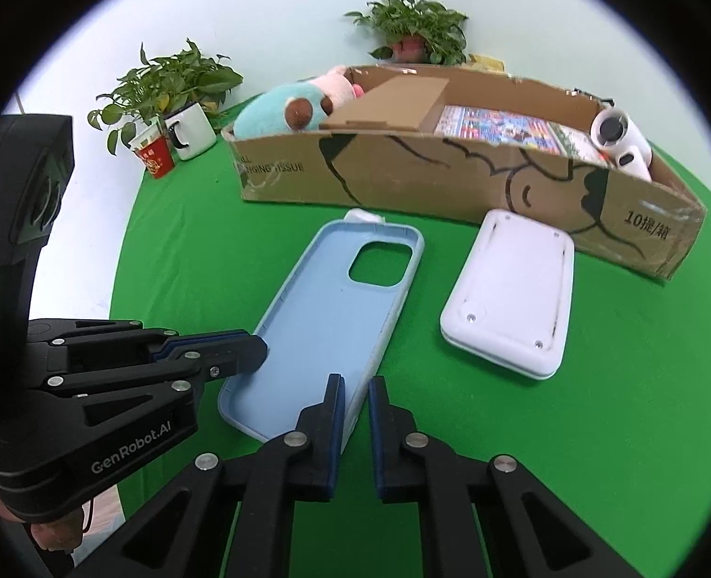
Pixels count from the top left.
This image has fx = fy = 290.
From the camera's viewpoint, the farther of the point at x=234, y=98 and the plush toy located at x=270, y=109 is the point at x=234, y=98.
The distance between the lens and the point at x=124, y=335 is 0.103 m.
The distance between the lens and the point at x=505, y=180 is 0.145 m.
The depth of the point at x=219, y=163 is 0.373 m.
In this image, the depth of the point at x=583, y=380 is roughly 0.106 m.
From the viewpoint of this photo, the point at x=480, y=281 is 0.130 m away.
